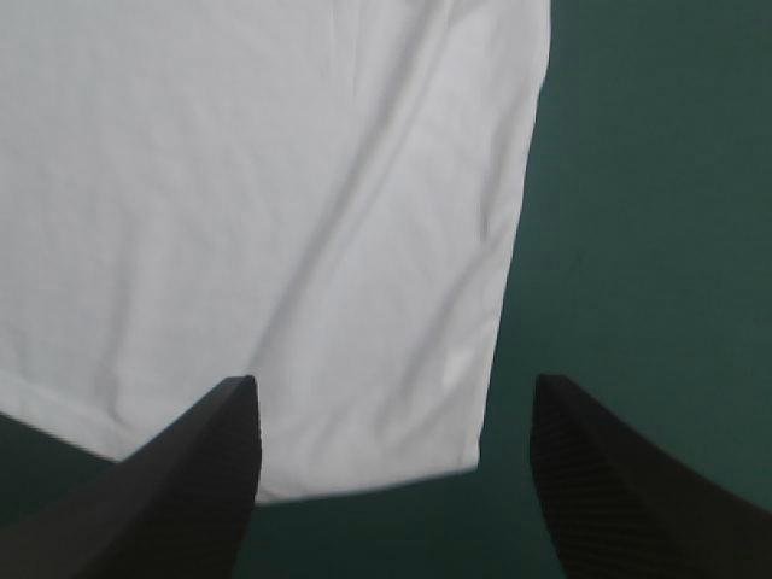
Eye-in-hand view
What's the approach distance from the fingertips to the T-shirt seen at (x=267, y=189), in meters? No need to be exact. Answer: About 0.21 meters.
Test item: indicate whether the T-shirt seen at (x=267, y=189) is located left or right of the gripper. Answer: Left for the T-shirt seen at (x=267, y=189).
